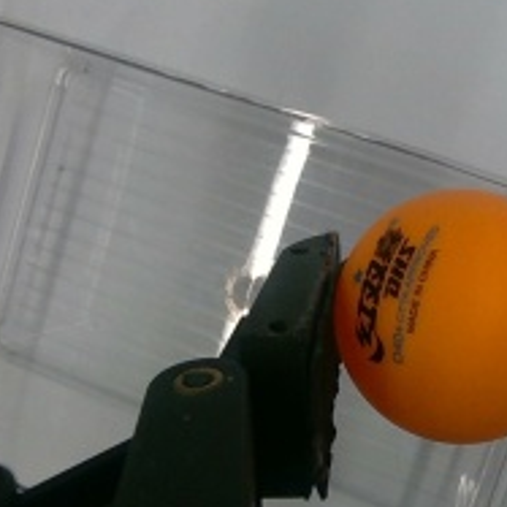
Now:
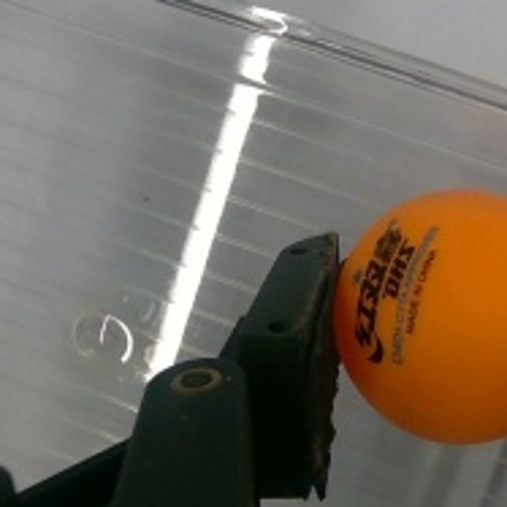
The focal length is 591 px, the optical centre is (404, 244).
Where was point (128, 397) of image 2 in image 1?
hidden
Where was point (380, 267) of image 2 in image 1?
on the gripper
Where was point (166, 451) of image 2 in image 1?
on the gripper
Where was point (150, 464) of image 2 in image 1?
on the gripper
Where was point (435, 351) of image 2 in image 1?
moved
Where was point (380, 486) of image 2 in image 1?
hidden
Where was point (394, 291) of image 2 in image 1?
on the gripper
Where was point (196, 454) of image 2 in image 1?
on the gripper
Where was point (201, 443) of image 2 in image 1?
on the gripper
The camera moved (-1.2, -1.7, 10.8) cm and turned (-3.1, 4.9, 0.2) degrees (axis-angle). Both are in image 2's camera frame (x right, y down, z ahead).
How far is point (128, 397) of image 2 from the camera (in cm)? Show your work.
Match in image 1: hidden, so can't triangulate
Estimated depth ≈ 16.6 cm
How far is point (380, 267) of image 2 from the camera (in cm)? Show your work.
Match in image 1: it moves with the camera, so can't triangulate
Estimated depth ≈ 7.9 cm
